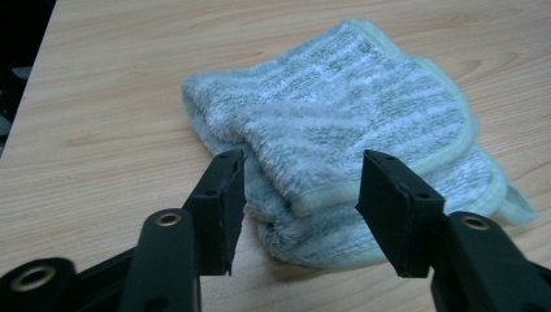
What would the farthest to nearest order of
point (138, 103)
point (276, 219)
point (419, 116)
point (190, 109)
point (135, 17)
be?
point (135, 17), point (138, 103), point (190, 109), point (419, 116), point (276, 219)

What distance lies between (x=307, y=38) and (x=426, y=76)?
0.365 feet

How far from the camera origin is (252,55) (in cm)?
23.0

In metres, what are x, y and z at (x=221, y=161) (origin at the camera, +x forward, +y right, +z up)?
(0.090, -0.017, -0.002)

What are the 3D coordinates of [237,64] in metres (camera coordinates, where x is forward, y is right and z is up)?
(0.223, -0.031, 0.073)

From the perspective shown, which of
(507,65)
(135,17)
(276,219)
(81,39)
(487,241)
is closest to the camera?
(487,241)

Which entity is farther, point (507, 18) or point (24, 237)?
point (507, 18)

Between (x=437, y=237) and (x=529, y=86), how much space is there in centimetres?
21.4

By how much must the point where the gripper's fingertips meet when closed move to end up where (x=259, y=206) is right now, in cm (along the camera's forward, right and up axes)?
(0.6, -1.7, -1.4)

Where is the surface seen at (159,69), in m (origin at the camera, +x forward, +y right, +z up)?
(0.220, -0.091, 0.068)

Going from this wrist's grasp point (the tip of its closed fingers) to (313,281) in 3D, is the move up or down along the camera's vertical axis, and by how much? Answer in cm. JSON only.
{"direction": "down", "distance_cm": 5.0}

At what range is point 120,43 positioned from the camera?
0.789ft

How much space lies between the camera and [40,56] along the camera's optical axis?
23.1cm

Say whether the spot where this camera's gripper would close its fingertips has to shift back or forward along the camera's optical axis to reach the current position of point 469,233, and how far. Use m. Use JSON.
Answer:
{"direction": "back", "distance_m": 0.052}

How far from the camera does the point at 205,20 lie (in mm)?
262

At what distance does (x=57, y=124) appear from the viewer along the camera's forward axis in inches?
7.34

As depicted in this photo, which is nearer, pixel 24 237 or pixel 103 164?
pixel 24 237

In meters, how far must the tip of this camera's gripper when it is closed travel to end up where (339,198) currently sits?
0.021

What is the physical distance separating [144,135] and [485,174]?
0.648ft

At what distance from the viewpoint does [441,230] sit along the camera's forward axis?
0.069m

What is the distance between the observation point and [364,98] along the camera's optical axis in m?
0.164

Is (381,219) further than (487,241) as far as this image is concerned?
Yes

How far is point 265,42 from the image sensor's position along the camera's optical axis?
24.0 cm

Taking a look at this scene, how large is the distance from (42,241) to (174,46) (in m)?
0.170

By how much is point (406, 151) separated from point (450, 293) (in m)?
0.092

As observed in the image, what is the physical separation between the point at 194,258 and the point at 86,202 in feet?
0.425

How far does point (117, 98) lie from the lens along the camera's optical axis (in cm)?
20.1
